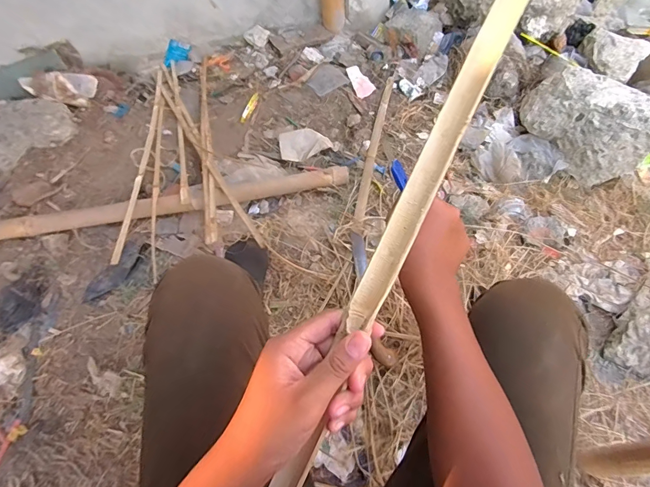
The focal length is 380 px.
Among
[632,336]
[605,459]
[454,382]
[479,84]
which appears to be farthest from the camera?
[632,336]

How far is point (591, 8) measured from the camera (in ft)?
4.082

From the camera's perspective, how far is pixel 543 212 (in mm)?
954

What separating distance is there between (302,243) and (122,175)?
1.861ft

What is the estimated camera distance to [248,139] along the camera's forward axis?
3.895ft

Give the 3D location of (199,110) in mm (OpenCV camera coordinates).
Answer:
(-391, -424, 1233)

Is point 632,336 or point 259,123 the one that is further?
point 259,123

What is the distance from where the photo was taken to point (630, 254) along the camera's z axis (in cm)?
89.6

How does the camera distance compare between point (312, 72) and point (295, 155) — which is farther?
point (312, 72)

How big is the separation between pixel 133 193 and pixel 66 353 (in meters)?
0.391

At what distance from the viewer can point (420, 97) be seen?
4.026ft

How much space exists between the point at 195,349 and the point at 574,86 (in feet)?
3.578

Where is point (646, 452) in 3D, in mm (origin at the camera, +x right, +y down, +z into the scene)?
(454, 295, 524)

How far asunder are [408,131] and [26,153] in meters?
1.109

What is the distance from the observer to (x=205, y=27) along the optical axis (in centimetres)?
136.7

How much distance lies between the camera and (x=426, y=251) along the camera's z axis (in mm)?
397

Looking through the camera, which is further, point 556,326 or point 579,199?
point 579,199

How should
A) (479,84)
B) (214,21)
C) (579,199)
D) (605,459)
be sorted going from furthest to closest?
1. (214,21)
2. (579,199)
3. (605,459)
4. (479,84)

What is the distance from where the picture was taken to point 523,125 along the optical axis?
1065mm

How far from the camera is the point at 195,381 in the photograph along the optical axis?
15.13 inches

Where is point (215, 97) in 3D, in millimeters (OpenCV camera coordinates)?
(-366, -497, 1311)

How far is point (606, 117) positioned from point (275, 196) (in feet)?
2.822

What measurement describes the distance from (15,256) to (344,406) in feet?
3.397
